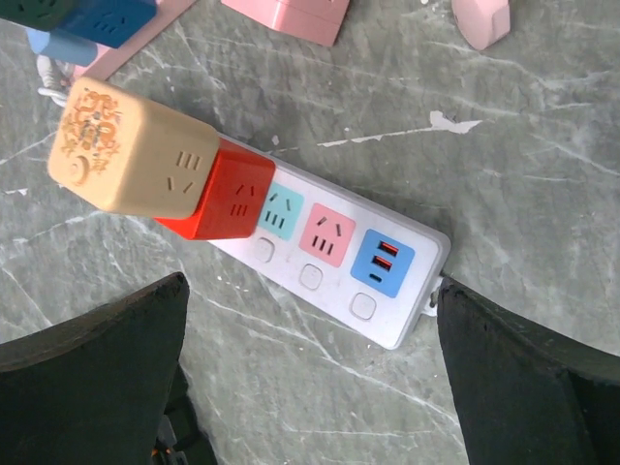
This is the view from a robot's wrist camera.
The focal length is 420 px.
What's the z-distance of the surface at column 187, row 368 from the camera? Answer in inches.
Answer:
15.5in.
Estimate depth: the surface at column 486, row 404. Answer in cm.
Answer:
9.9cm.
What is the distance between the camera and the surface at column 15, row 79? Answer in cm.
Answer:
49.9cm.
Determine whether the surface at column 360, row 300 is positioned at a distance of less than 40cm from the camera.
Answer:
Yes.
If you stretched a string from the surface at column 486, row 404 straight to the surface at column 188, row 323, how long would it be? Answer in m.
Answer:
0.331m.
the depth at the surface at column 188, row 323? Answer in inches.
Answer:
15.3in.
